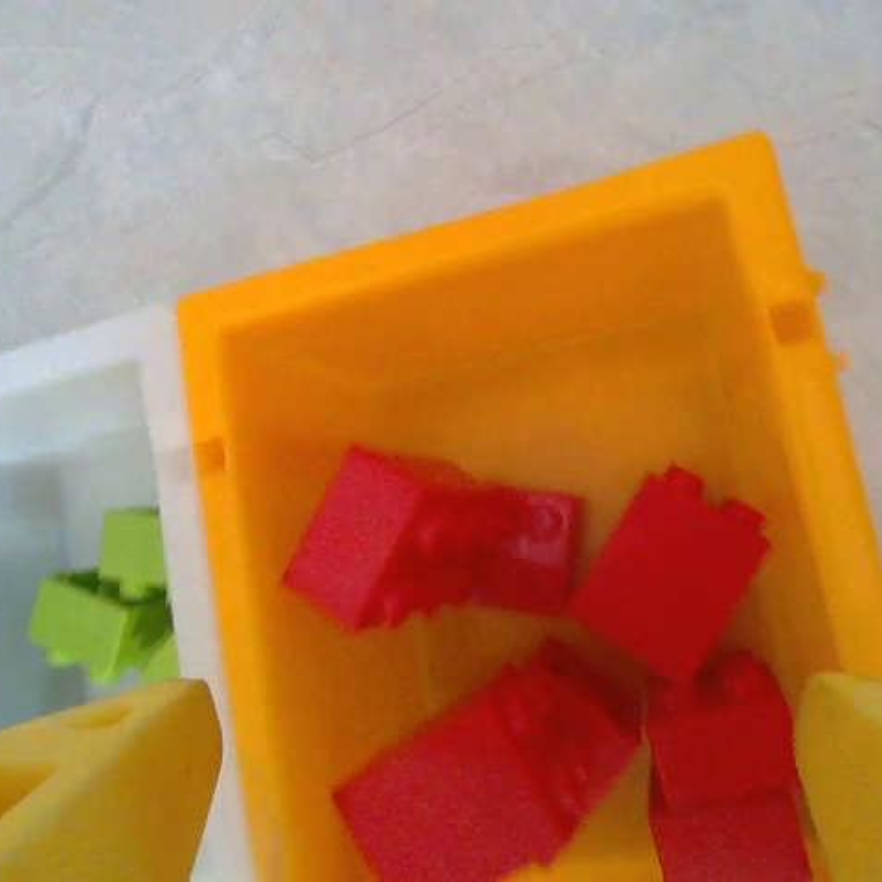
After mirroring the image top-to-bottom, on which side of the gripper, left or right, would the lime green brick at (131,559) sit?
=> left
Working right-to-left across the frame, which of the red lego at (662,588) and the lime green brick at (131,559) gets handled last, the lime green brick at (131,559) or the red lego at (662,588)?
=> the lime green brick
